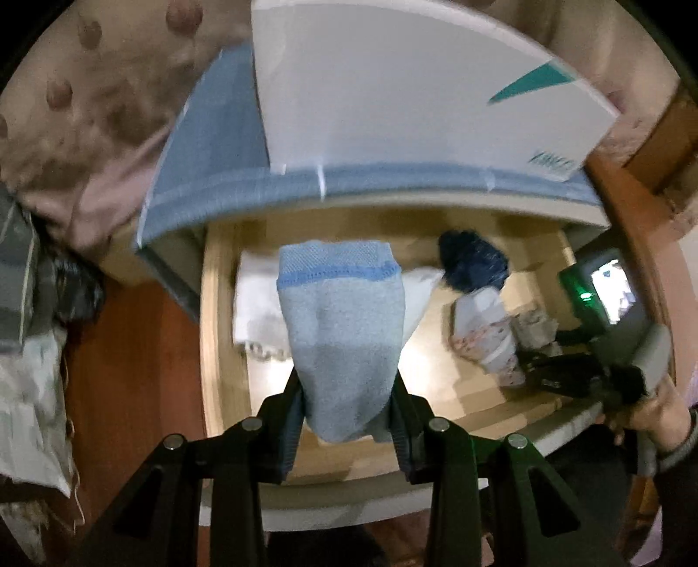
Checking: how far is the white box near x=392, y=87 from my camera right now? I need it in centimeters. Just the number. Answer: 11
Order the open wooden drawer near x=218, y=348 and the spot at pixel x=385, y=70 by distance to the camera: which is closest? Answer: spot at pixel x=385, y=70
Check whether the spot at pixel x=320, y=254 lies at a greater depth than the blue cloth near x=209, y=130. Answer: No
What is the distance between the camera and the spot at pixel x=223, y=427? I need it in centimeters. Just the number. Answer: 17
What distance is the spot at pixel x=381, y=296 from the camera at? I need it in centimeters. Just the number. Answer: 9
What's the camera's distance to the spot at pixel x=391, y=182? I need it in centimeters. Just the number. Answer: 16
